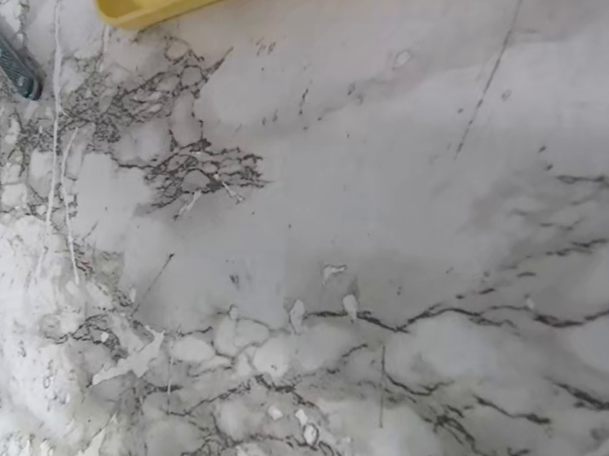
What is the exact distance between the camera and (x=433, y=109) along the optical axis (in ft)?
0.51

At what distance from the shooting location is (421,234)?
14.9 cm

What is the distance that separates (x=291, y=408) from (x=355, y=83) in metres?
0.10

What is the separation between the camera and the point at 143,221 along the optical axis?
0.23 metres

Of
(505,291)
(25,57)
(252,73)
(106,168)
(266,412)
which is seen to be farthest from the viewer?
(25,57)

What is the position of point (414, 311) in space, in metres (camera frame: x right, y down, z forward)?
(0.028, 0.021, 0.145)

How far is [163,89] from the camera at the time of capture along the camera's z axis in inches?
9.49

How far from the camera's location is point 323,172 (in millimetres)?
175

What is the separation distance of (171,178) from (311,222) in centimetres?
7.8

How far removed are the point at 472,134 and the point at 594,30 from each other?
33mm

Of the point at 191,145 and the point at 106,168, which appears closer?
the point at 191,145

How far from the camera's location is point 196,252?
20.4cm

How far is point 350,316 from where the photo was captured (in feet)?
0.51

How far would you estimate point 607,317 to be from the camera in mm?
118

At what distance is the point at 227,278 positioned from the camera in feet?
0.62

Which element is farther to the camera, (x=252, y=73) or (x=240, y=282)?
(x=252, y=73)

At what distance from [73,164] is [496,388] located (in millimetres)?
232

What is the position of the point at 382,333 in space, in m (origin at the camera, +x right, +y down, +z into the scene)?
(0.021, 0.027, 0.149)

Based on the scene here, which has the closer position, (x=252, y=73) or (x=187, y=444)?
(x=187, y=444)

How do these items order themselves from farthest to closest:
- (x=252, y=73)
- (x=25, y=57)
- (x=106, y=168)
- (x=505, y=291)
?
(x=25, y=57), (x=106, y=168), (x=252, y=73), (x=505, y=291)

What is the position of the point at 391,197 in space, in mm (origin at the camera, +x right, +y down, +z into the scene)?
(24, -7, 158)

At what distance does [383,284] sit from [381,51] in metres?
0.07
